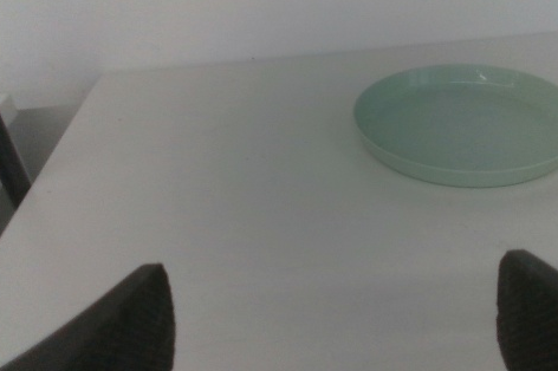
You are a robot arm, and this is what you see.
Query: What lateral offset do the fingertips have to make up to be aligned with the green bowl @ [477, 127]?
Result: 13.0cm to the right
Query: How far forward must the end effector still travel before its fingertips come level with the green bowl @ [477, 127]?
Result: approximately 33.9cm
